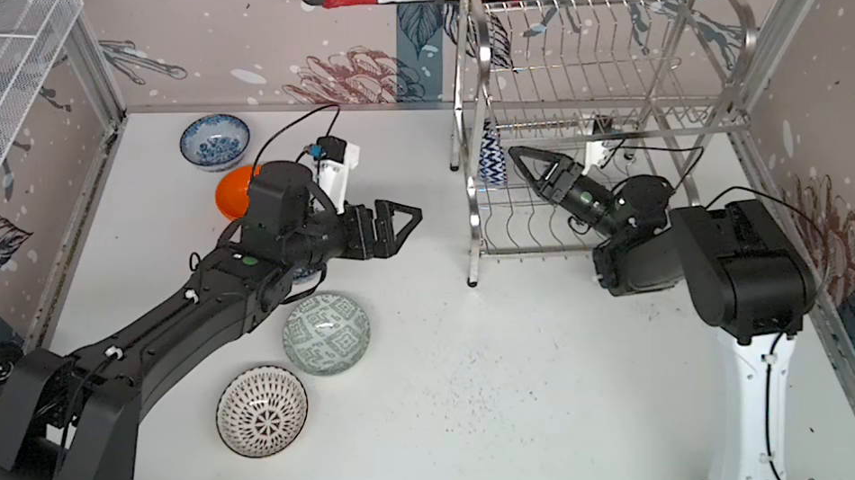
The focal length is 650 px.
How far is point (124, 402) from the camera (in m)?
0.440
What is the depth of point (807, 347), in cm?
93.8
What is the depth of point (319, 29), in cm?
117.3
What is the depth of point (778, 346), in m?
0.614
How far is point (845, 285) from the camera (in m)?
0.996
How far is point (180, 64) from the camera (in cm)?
123.2
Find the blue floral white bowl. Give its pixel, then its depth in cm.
(215, 141), 117.7 cm
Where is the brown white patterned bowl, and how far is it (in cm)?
(261, 410), 86.0 cm
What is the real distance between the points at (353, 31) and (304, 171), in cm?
53.0
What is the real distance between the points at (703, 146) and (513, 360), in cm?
39.4
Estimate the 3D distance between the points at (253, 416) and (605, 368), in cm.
48.6
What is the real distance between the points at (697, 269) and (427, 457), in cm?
41.6
